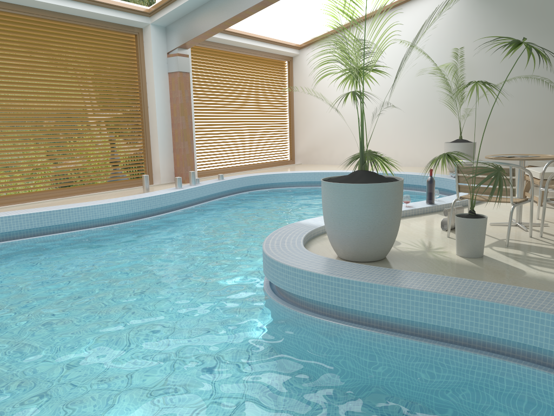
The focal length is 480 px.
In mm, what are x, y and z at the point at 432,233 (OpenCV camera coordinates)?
(1539, 250, 4763)

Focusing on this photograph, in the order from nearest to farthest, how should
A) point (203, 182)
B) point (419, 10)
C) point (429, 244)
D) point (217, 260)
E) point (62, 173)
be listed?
point (429, 244) → point (217, 260) → point (62, 173) → point (203, 182) → point (419, 10)

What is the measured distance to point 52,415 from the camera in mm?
2302

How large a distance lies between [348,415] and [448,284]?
1.16 meters

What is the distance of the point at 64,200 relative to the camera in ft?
25.6

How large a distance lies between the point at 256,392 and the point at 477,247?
2277 millimetres

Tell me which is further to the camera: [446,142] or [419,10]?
[419,10]

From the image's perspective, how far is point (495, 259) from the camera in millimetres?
3794

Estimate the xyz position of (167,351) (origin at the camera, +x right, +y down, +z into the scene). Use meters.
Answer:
(-0.67, 0.88, 2.94)

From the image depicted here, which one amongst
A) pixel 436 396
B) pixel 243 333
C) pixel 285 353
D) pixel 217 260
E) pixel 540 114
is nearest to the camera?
pixel 436 396

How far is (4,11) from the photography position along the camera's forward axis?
7.11 m

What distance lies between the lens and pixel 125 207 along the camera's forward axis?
7045mm

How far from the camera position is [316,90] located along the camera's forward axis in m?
13.3

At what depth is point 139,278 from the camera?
4.42m

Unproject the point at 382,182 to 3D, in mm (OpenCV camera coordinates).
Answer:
(815, -198, 3695)

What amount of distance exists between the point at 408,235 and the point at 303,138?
933 cm

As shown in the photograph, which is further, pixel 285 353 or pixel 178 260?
pixel 178 260

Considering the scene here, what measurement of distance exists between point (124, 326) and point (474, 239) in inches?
108

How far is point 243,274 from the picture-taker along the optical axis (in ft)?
14.6

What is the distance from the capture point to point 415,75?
11.7 meters

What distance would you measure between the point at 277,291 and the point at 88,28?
272 inches

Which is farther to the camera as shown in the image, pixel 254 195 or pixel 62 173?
pixel 254 195

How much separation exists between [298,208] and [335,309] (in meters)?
4.63
